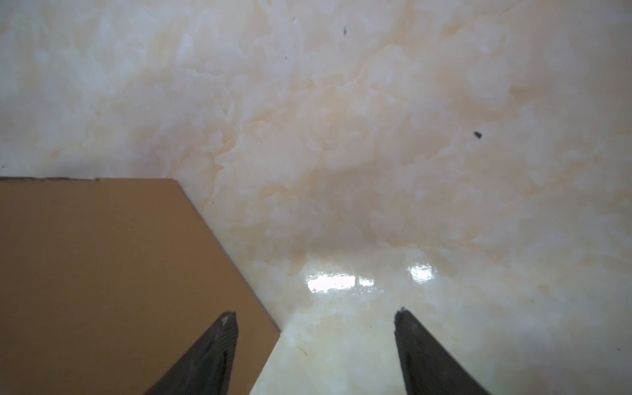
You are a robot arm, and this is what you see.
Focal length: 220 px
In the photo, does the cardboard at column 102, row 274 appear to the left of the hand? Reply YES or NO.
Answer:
YES
